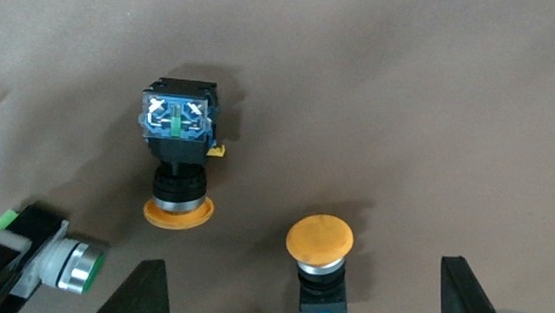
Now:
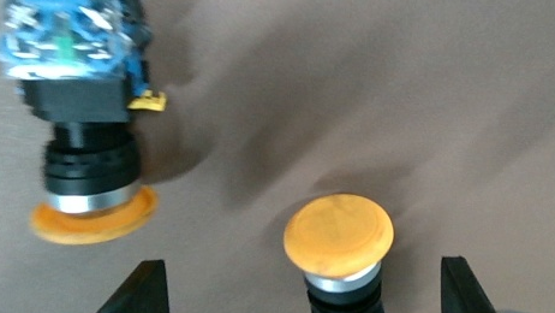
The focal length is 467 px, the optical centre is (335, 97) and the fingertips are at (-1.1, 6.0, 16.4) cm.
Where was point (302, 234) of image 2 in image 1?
[297, 237]
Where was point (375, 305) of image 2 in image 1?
[339, 285]
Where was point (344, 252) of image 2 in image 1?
[321, 251]
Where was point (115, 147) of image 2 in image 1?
[195, 176]
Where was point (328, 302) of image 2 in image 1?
[309, 280]
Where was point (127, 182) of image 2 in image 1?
[199, 196]
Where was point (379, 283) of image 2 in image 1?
[343, 271]
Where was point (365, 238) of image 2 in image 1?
[334, 245]
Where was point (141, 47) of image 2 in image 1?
[214, 119]
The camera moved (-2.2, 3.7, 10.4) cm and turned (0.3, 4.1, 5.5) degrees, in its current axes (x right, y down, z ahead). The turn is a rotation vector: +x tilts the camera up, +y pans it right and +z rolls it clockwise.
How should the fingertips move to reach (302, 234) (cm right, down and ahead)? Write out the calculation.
Match in image 1: (297, 237)
Lens distortion: small
Corrected for the turn = (297, 237) rotated by (-0.3, -4.1, -5.5) degrees = (277, 245)
Shift in x = 277 − 302 = -25 px
Pixels from centre = 277 − 335 = -58 px
Depth = (focal length × move right − pixels from centre × move ahead) ÷ shift = (467 × (-2.2) − (-58) × 10.4) ÷ (-25) = (-1027.4 − (-603.2)) ÷ (-25) = -424.2 ÷ (-25) = 17.0 cm
Right of the camera = (x − centre x) × depth ÷ focal length = (302 − 335) × 17.0 ÷ 467 = -1.2 cm
Down from the camera = (y − centre y) × depth ÷ focal length = (234 − 97) × 17.0 ÷ 467 = 5.0 cm
Offset = (right, down, depth) − fingertips = (-1.2, 5.0, 17.0) − (-1.1, 6.0, 16.4) = (-0.1, -1.0, 0.6) cm
Would the fingertips close on that exact spot? maybe
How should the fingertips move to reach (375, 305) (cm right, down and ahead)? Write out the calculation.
Match in image 1: (339, 285)
Lens distortion: small
Corrected for the turn = (339, 285) rotated by (-0.3, -4.1, -5.5) degrees = (324, 288)
Shift in x = 324 − 375 = -51 px
Pixels from centre = 324 − 335 = -11 px
Depth = (focal length × move right − pixels from centre × move ahead) ÷ shift = (467 × (-2.2) − (-11) × 10.4) ÷ (-51) = (-1027.4 − (-114.4)) ÷ (-51) = -913 ÷ (-51) = 17.9 cm
Right of the camera = (x − centre x) × depth ÷ focal length = (375 − 335) × 17.9 ÷ 467 = 1.5 cm
Down from the camera = (y − centre y) × depth ÷ focal length = (305 − 97) × 17.9 ÷ 467 = 8.0 cm
Offset = (right, down, depth) − fingertips = (1.5, 8.0, 17.9) − (-1.1, 6.0, 16.4) = (2.6, 2.0, 1.5) cm
Would the fingertips close on that exact spot? no
